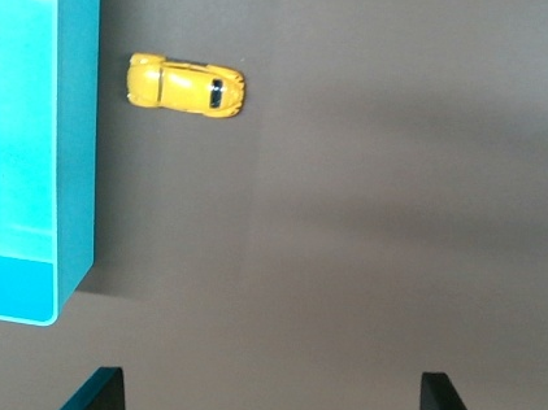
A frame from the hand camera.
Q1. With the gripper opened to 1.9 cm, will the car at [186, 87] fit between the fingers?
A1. No

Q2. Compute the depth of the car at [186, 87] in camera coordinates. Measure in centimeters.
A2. Its depth is about 44.6 cm.

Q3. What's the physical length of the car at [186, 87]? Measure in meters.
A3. Roughly 0.107 m at its longest.

